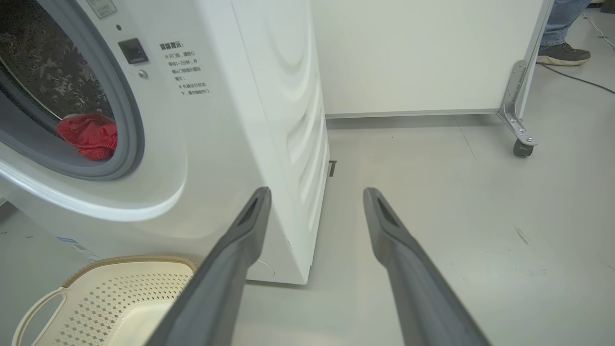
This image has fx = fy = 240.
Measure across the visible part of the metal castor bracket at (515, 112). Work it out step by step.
True size ≈ 24.9 cm
Edges: (510, 75), (521, 156)
Size in the image = √((521 − 510)² + (156 − 75)²) = 82 px
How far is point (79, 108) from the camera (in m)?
0.407
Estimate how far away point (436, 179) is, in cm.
67.1
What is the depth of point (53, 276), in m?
0.638
